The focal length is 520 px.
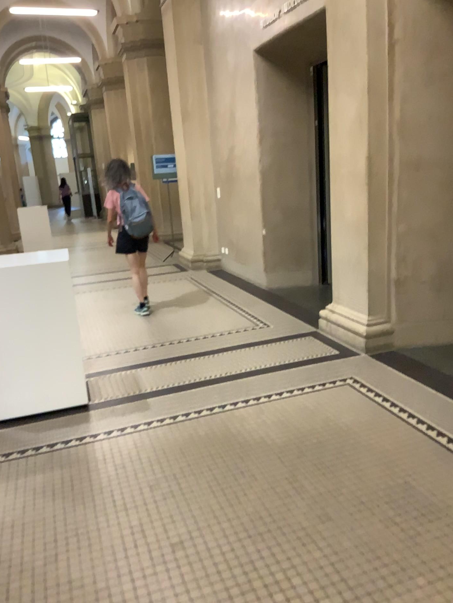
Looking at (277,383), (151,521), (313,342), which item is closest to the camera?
(151,521)

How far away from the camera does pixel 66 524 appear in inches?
89.0

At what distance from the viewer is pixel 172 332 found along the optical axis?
15.8 feet

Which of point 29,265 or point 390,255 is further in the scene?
point 390,255

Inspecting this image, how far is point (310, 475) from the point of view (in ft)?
8.17

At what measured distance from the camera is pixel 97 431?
305 centimetres

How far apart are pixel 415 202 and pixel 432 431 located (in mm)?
1832

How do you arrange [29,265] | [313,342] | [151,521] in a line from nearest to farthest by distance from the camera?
[151,521] < [29,265] < [313,342]

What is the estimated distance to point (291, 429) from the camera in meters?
2.93

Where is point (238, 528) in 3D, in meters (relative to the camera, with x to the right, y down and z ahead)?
(0.05, 0.95, 2.16)

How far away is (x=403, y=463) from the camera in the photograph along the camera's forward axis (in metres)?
2.53

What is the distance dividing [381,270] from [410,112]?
1.17 meters

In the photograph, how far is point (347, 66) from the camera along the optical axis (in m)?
3.79

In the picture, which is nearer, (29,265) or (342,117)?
(29,265)

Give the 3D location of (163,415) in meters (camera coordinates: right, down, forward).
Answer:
(-0.39, 0.71, 3.21)

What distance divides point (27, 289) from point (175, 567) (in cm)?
193

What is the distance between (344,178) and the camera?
4110mm

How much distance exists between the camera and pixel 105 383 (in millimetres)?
3741

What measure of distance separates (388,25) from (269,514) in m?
3.27

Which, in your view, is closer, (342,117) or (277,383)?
(277,383)

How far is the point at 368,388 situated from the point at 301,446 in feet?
2.77

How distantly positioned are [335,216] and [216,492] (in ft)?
8.84

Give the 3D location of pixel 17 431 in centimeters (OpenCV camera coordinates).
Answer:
(-125, 79, 311)
